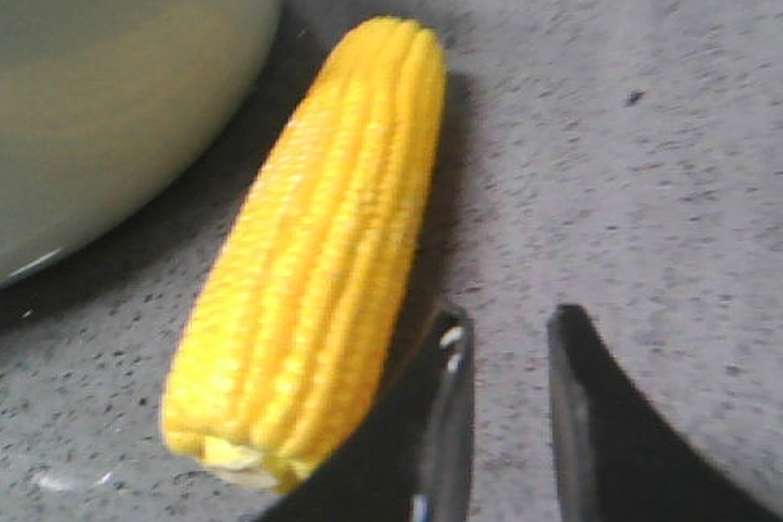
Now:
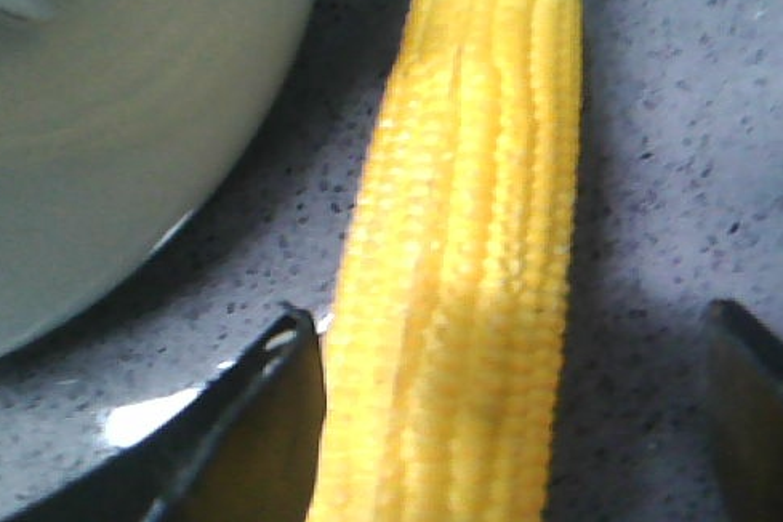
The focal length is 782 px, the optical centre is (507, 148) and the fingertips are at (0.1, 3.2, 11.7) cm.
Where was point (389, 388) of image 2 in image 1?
[261, 259]
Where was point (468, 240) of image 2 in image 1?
[336, 175]
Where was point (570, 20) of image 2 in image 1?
[433, 76]
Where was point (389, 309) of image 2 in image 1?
[271, 215]
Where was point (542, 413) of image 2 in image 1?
[381, 309]
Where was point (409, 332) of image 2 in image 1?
[282, 226]
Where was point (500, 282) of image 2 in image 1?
[356, 203]
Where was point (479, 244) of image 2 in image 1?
[344, 179]
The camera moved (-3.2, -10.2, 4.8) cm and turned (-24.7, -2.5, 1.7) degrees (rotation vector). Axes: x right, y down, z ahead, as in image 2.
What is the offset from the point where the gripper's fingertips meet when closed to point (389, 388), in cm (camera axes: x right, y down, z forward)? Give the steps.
Match in image 1: (261, 259)
Lens distortion: small
Corrected for the turn = (261, 259) rotated by (24.7, 2.5, -1.7) degrees = (290, -78)
Disparity in y = -78 − 388 = -466 px
Pixels from centre = -78 − 148 = -226 px
Depth = (focal length × move down − pixels from centre × move ahead) ÷ disparity = (782 × (-10.2) − (-226) × 4.8) ÷ (-466) = (-7976.4 − (-1084.8)) ÷ (-466) = -6891.6 ÷ (-466) = 14.8 cm
Right of the camera = (x − centre x) × depth ÷ focal length = (389 − 507) × 14.8 ÷ 782 = -2.2 cm
Down from the camera = (y − centre y) × depth ÷ focal length = (388 − 148) × 14.8 ÷ 782 = 4.5 cm
From the fingertips = (right, down, depth) − fingertips = (-2.2, 4.5, 14.8) − (0.1, 3.2, 11.7) = (-2.3, 1.3, 3.1) cm
Between the fingers? no
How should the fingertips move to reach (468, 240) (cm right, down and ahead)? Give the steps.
Match in image 1: (336, 175)
Lens distortion: small
Corrected for the turn = (336, 175) rotated by (24.7, 2.5, -1.7) degrees = (355, -173)
Disparity in y = -173 − 240 = -413 px
Pixels from centre = -173 − 148 = -321 px
Depth = (focal length × move down − pixels from centre × move ahead) ÷ disparity = (782 × (-10.2) − (-321) × 4.8) ÷ (-413) = (-7976.4 − (-1540.8)) ÷ (-413) = -6435.6 ÷ (-413) = 15.6 cm
Right of the camera = (x − centre x) × depth ÷ focal length = (468 − 507) × 15.6 ÷ 782 = -0.8 cm
Down from the camera = (y − centre y) × depth ÷ focal length = (240 − 148) × 15.6 ÷ 782 = 1.8 cm
From the fingertips = (right, down, depth) − fingertips = (-0.8, 1.8, 15.6) − (0.1, 3.2, 11.7) = (-0.9, -1.4, 3.9) cm
Between the fingers? no
